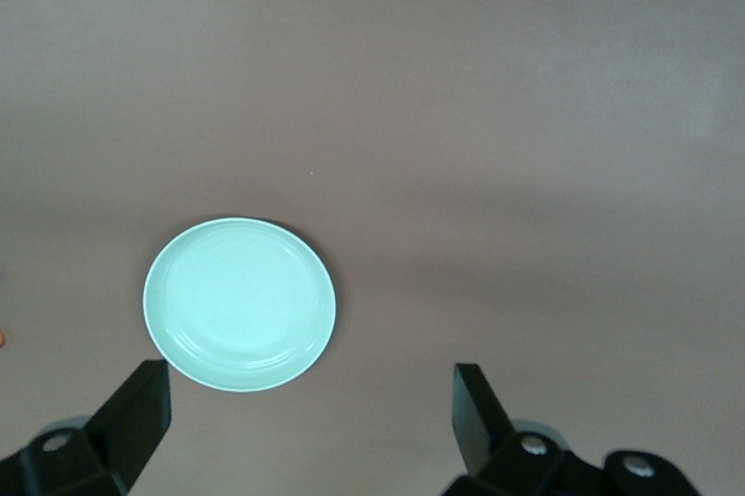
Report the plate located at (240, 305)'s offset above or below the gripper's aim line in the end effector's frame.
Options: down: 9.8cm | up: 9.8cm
down: 9.8cm

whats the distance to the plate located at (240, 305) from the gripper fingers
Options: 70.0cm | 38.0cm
38.0cm

